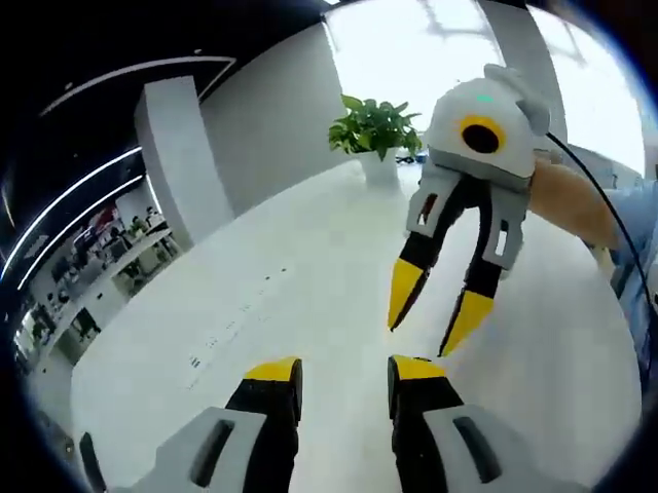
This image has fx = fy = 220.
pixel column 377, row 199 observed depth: 25 inches
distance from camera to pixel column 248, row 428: 2 inches
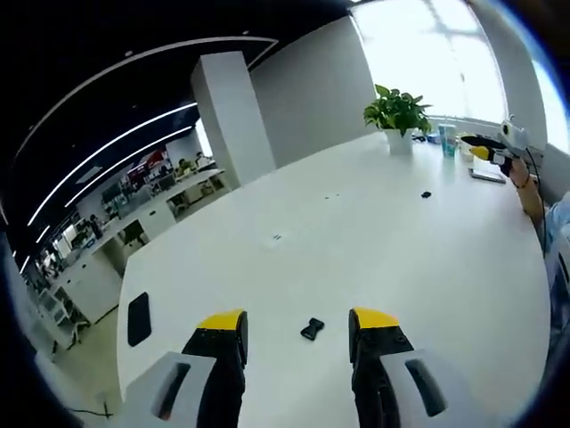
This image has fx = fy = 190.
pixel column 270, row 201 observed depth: 25 inches
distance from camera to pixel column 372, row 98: 63 inches
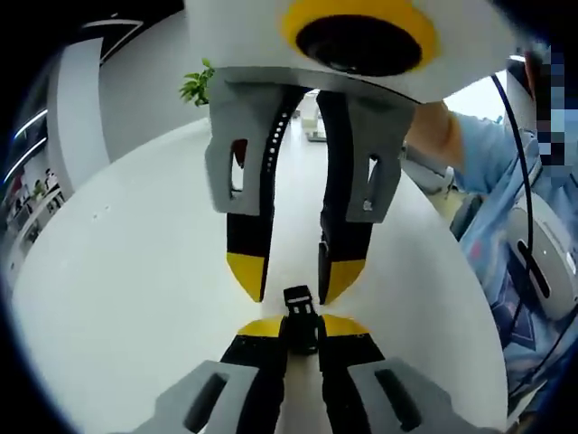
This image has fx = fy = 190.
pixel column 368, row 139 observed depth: 3 inches
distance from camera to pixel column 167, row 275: 5 inches
